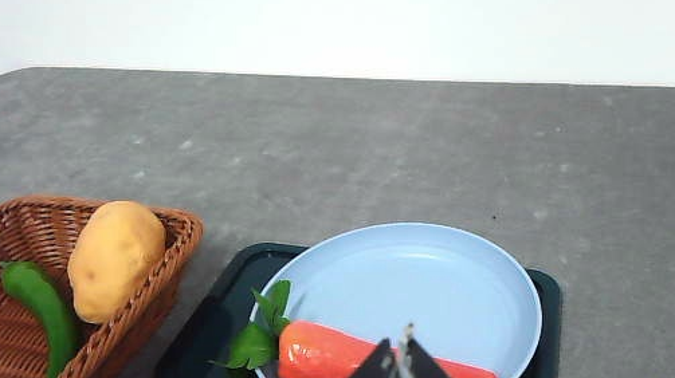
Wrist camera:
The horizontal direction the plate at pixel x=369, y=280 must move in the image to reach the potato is left.
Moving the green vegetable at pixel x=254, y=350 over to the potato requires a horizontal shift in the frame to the left.
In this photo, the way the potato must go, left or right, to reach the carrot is right.
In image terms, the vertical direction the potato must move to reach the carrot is down.
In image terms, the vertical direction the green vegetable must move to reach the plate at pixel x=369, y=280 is up.
